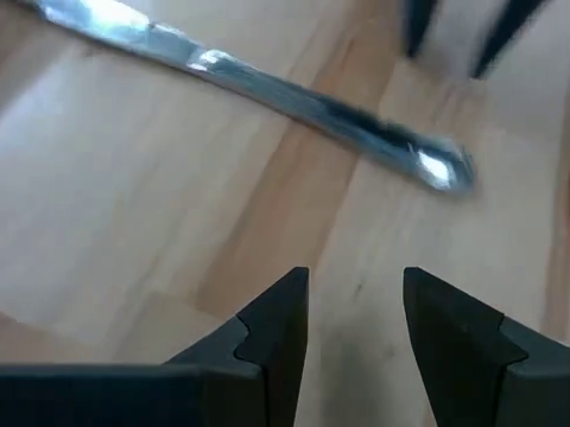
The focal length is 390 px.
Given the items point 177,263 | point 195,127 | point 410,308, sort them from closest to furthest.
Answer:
point 410,308
point 177,263
point 195,127

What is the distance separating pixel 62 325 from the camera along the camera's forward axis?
0.367ft

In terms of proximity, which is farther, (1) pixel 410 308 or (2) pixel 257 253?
(2) pixel 257 253

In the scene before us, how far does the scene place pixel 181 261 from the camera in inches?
4.80

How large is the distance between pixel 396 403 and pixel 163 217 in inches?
3.58

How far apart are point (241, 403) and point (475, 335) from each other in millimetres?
43

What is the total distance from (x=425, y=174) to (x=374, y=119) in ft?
0.099

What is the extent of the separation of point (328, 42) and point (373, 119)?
0.044 meters

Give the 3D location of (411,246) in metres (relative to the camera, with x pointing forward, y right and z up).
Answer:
(0.129, 0.044, -0.011)

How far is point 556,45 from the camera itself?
18.0 centimetres

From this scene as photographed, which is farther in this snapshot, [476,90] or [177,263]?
[476,90]

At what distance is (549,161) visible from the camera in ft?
0.489

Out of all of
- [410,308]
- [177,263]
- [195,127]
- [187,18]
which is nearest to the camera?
[410,308]

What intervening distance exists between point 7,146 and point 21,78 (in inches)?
1.13

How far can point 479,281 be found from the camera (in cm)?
12.5

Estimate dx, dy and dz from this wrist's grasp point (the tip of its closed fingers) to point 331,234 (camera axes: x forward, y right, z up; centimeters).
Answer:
(2.1, -0.5, 1.3)

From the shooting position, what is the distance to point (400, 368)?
11.2 centimetres

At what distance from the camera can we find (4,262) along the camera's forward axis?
0.388 ft

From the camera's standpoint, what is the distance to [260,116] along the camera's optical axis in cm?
14.7

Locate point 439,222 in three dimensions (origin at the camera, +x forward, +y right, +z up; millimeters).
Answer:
(134, 56, -3)

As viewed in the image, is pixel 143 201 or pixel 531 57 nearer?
pixel 143 201

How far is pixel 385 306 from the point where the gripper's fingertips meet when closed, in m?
0.019

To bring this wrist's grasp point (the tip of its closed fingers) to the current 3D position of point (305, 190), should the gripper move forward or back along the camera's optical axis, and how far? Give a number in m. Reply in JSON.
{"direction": "forward", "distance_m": 0.027}

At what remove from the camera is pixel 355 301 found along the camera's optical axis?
120 mm

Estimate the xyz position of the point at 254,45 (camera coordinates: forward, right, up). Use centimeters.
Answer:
(16.2, -1.2, 7.0)

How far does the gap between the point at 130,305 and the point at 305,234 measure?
5.7cm

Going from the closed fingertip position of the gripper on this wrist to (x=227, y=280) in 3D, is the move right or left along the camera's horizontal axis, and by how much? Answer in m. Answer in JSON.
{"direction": "left", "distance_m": 0.039}
